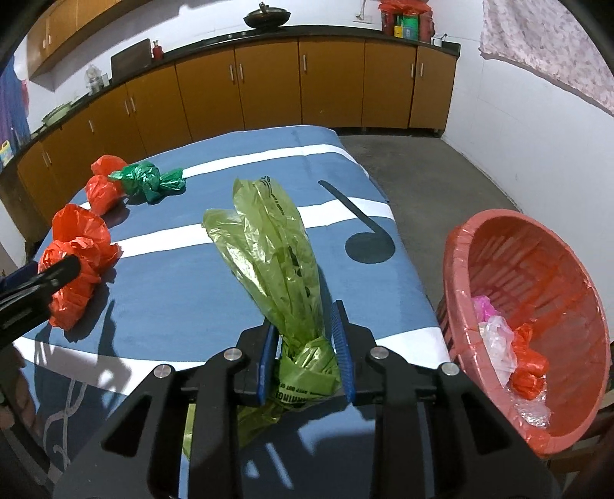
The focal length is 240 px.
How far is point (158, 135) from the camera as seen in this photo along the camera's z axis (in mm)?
1246

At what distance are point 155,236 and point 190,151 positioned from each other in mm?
204

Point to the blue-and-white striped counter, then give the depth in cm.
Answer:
(173, 292), 15.9 cm

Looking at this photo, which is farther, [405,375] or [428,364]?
[428,364]

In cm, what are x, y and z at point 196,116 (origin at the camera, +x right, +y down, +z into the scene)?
(-71.3, -86.0, 123.1)

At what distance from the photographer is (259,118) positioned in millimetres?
1342

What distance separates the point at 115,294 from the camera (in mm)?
156

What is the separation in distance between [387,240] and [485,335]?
0.643 ft

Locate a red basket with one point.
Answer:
(537,246)

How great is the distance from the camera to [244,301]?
153 millimetres

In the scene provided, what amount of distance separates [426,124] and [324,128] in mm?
1619

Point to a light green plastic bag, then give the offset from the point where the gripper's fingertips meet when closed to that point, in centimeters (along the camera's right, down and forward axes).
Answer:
[276,261], offset (-1.4, -3.2, -3.1)

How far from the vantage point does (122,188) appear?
0.757ft

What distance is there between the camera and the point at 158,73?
926mm

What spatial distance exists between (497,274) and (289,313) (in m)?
0.330

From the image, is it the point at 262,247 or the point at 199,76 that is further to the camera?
the point at 199,76

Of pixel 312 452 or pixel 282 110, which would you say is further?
pixel 282 110

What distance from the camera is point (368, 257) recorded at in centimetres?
16.8

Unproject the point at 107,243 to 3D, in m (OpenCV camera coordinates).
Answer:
(-0.197, -0.007, 0.172)

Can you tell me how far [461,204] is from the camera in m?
1.005
